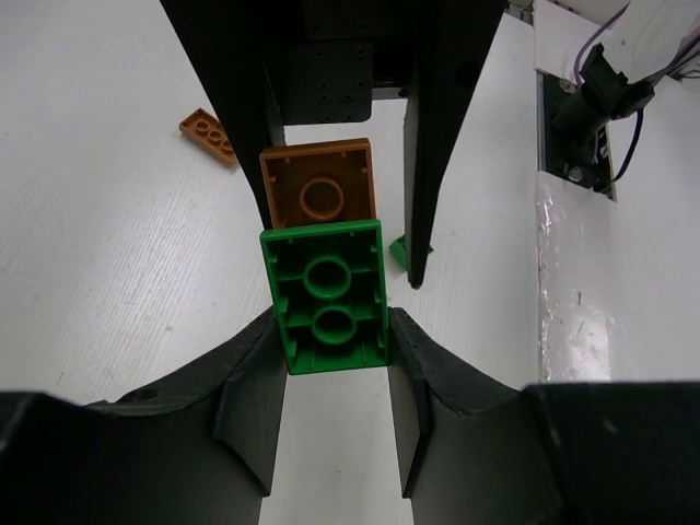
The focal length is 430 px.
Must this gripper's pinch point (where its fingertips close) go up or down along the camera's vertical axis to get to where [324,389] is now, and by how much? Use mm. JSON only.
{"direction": "down", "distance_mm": 90}

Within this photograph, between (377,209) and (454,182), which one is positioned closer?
(377,209)

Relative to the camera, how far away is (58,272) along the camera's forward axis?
34.3 cm

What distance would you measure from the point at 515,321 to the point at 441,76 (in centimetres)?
38.7

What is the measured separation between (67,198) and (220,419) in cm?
38.1

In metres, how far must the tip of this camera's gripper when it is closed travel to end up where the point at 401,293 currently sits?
0.292

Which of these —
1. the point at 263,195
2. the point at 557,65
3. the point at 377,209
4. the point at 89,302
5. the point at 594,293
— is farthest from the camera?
the point at 557,65

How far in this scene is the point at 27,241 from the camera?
34.5 cm

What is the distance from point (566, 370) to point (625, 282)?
16.8 cm

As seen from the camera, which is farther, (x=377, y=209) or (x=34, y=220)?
(x=377, y=209)

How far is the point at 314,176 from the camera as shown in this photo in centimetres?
12.7

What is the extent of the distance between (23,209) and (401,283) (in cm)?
34.3

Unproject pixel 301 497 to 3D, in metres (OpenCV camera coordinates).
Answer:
(-0.041, 0.181, 0.337)

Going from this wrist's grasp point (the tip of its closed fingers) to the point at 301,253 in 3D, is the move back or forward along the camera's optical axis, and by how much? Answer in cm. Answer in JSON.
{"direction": "back", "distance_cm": 2.0}

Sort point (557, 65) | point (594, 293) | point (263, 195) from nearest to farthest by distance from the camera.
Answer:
point (263, 195), point (594, 293), point (557, 65)

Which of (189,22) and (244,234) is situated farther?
(244,234)

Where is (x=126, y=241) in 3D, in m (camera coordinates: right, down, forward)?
(-0.197, -0.024, 0.369)

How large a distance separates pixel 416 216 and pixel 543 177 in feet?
1.571

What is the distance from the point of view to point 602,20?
76.8 centimetres

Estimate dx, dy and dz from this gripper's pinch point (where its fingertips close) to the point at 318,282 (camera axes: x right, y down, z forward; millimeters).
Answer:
(-4, -12, -23)

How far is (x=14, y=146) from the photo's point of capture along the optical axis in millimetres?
371

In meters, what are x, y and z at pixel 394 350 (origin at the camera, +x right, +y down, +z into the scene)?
(0.011, 0.022, 0.116)

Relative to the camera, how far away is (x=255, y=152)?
14.1 cm

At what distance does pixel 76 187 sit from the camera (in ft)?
1.225

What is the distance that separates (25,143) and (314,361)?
39.2 cm

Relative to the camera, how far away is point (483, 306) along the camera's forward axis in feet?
1.511

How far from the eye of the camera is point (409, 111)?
0.526 ft
